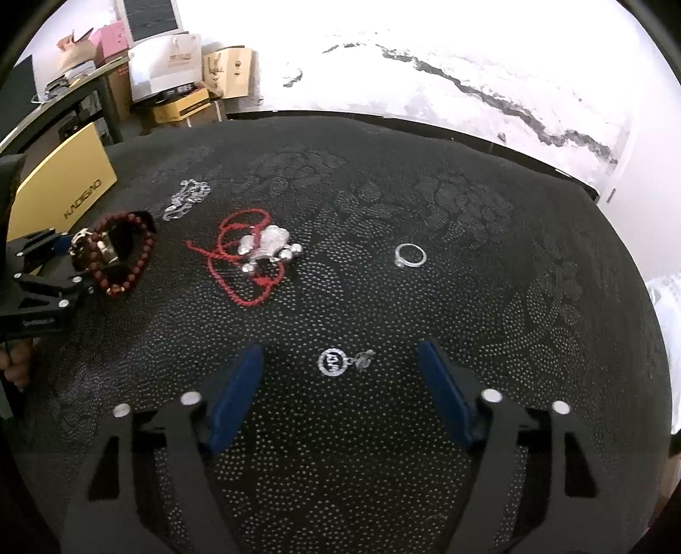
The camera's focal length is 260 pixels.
Guess how far the spot at pixel x=270, y=160 is from the lens.
By my estimate, the spot at pixel x=270, y=160 is 9.3 inches from the camera.
So how far away from us is the spot at pixel x=553, y=172 in this picture?
The spot at pixel x=553, y=172 lies at roughly 41.2 inches from the camera.
Between the spot at pixel x=453, y=388 and the spot at pixel x=548, y=354, how far is it?
Going straight from the spot at pixel x=548, y=354 to the spot at pixel x=453, y=388 covers 3.4 inches.
When you look at this picture and think about how far things are from the camera, which would you say is nearer, the spot at pixel x=453, y=388 or the spot at pixel x=265, y=378?
Of the spot at pixel x=453, y=388 and the spot at pixel x=265, y=378, the camera is closer to the spot at pixel x=453, y=388.
camera to the spot at pixel x=548, y=354 distance pls
The distance from the camera to the spot at pixel x=548, y=354 is 4.4 inches.
Which one is deeper in the image, the spot at pixel x=364, y=449 or the spot at pixel x=273, y=137?
Between the spot at pixel x=273, y=137 and the spot at pixel x=364, y=449, the object deeper in the scene is the spot at pixel x=273, y=137.
